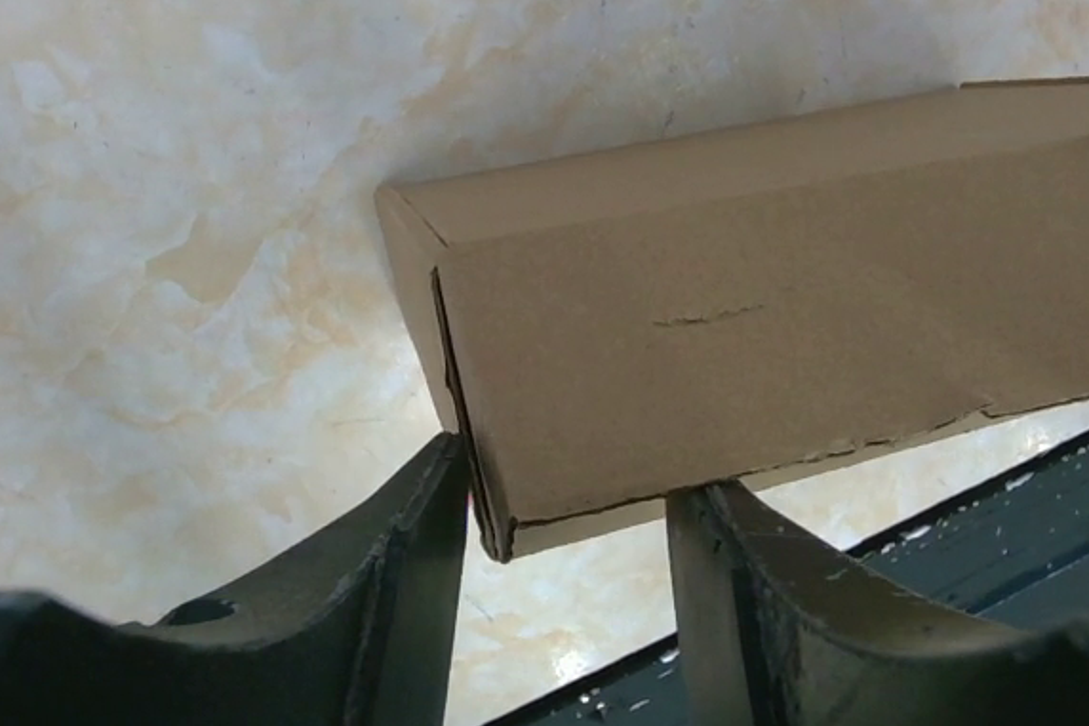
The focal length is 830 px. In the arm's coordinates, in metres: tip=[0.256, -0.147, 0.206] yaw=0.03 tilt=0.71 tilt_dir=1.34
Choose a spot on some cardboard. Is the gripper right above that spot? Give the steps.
Cardboard: at (756, 302)
Going straight down, the gripper lands at: (565, 457)
Offset right in the picture ≈ 0.033 m
Offset up in the picture ≈ 0.028 m
Picture right, in the arm's axes = (cos(yaw), sin(yaw)) = (cos(0.03), sin(0.03)) = (1.000, 0.030)
Picture up, in the arm's axes = (-sin(yaw), cos(yaw)) = (-0.030, 1.000)
Move = offset right × picture right + offset up × picture up = 0.033 × (1.000, 0.030) + 0.028 × (-0.030, 1.000) = (0.032, 0.029) m
New position = tip + move = (0.256, -0.147) + (0.032, 0.029) = (0.288, -0.118) m
Length of the move = √(0.032² + 0.029²) = 0.043 m
Lined up (within 0.02 m)? 0.043 ≥ 0.02, so no
